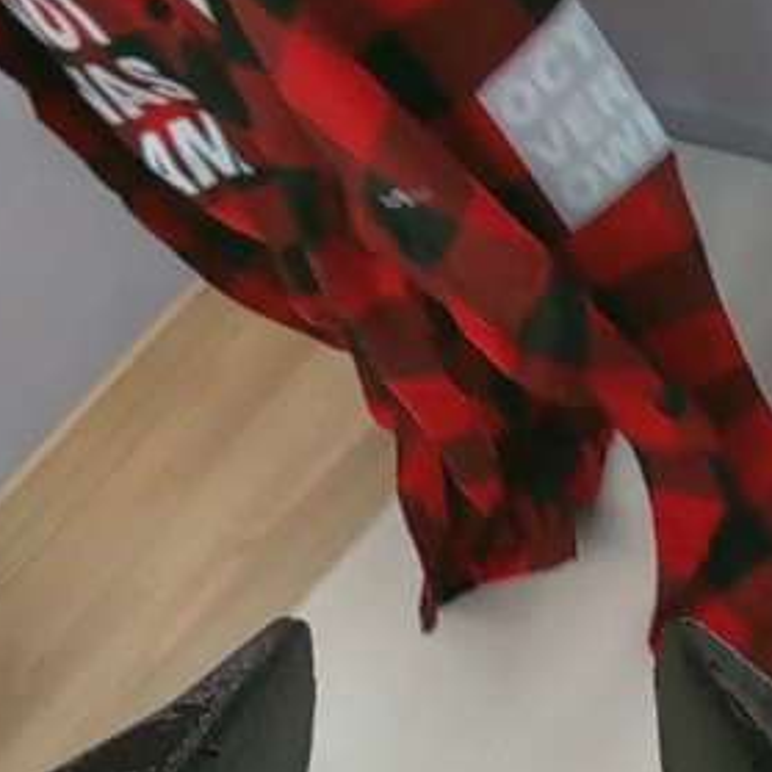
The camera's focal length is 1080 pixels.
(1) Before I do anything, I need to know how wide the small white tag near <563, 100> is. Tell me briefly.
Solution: 4.9 cm wide.
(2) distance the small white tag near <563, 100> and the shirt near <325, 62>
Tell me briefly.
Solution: approx 9.4 cm
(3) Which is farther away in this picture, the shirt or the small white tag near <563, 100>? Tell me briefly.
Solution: The small white tag is deeper.
